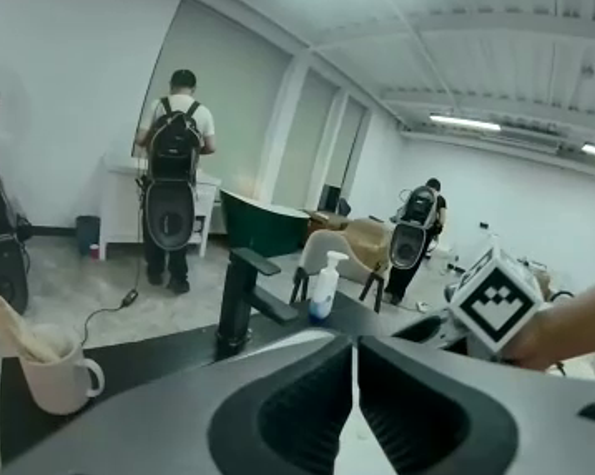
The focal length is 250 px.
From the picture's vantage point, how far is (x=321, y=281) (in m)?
0.621

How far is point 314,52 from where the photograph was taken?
9.568ft

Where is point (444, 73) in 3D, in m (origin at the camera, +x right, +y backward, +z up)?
(1.856, -2.493, 2.154)

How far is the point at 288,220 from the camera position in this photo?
3.036 meters

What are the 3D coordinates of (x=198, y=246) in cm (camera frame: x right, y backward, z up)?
(-106.7, -271.9, -10.7)

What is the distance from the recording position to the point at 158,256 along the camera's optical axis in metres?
1.871

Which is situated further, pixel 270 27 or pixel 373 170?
pixel 373 170

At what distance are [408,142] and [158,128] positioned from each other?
461.2cm

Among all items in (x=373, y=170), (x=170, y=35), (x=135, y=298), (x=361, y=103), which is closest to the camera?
(x=135, y=298)

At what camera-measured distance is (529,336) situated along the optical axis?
0.176m

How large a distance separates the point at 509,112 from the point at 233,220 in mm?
3814

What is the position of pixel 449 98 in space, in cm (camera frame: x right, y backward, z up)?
(217.8, -289.7, 204.8)

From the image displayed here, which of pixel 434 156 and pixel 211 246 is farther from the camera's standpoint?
pixel 434 156

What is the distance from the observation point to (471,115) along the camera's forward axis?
121.09 inches

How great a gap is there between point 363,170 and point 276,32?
2.672m

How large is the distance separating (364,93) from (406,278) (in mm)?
3168

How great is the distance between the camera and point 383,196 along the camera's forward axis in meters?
4.845

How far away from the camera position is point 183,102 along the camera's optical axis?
1.578 m

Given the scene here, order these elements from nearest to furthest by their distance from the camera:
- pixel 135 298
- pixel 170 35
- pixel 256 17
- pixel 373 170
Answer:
pixel 135 298 → pixel 170 35 → pixel 256 17 → pixel 373 170

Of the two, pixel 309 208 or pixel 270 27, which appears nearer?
pixel 270 27

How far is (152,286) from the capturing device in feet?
6.126

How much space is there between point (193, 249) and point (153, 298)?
100.2 centimetres

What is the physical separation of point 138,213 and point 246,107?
177.9cm
